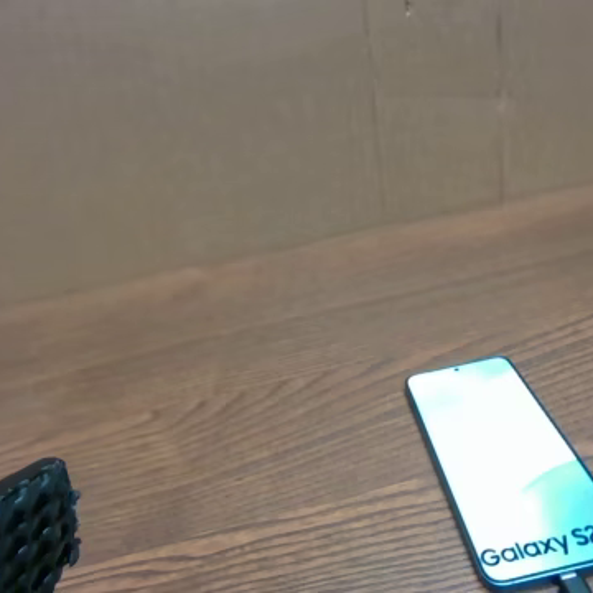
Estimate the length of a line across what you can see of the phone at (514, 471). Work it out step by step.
Real size ≈ 7.6 cm
Opposite edges: (449, 497), (572, 449)
Size in the image = √((572 − 449)² + (497 − 449)²) = 132 px
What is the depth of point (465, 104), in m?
0.596
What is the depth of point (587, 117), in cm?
62.5
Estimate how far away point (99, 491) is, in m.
0.335
